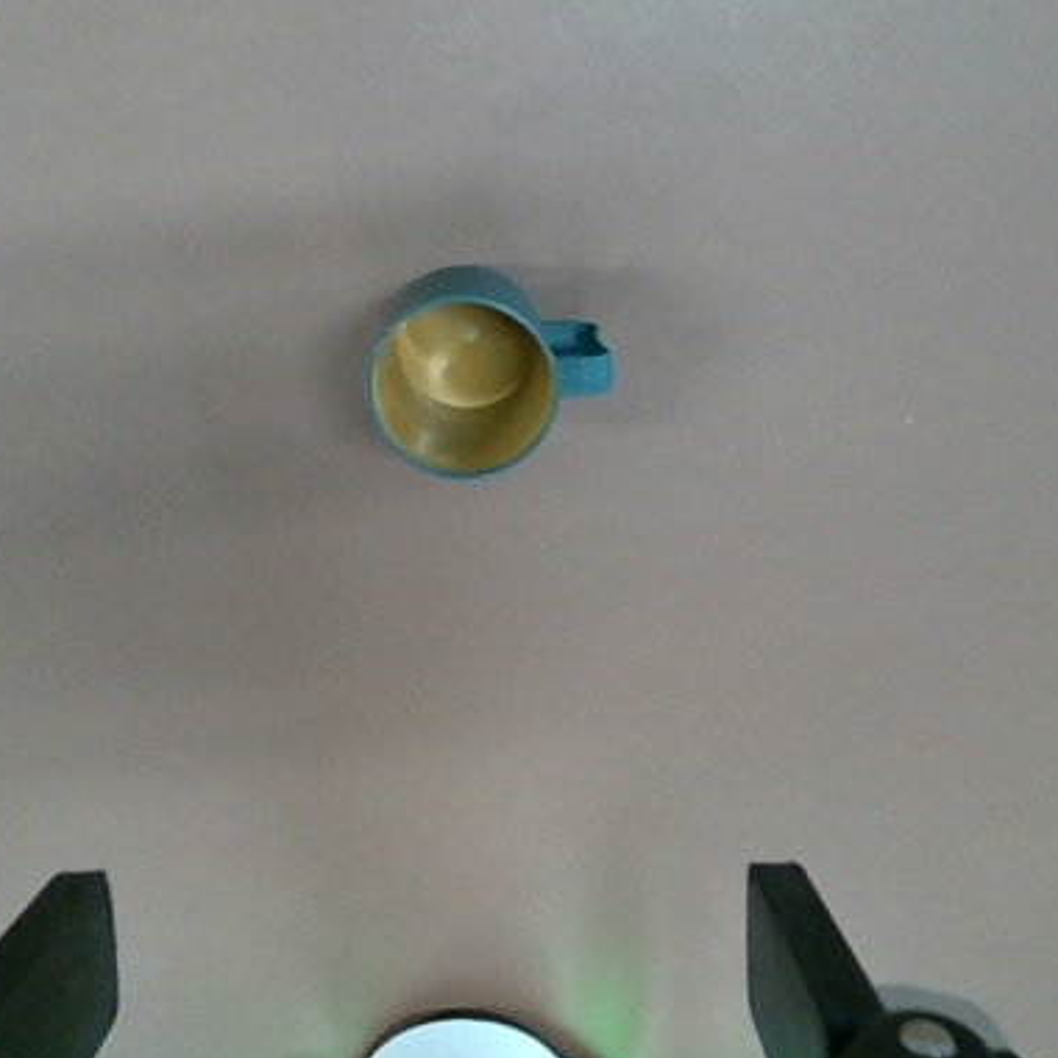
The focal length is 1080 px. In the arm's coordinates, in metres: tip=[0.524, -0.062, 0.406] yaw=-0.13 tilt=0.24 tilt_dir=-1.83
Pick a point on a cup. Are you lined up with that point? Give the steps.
Cup: at (469, 380)
Going straight down, the gripper lands at: (496, 332)
Gap right in the picture ~ -0.014 m
Gap up in the picture ~ -0.025 m
Picture right, in the arm's axes = (cos(yaw), sin(yaw)) = (cos(-0.13), sin(-0.13)) = (0.992, -0.130)
Picture up, in the arm's axes = (-sin(yaw), cos(yaw)) = (0.130, 0.992)
Move = gap right * picture right + gap up * picture up = -0.014 * (0.992, -0.130) + (-0.025) * (0.130, 0.992) = (-0.017, -0.023) m
Target = tip + move = (0.524, -0.062) + (-0.017, -0.023) = (0.507, -0.085) m
Distance to move = sqrt((-0.017)**2 + (-0.023)**2) = 0.029 m
Lined up (within 0.02 m)? 0.029 >= 0.02, so no
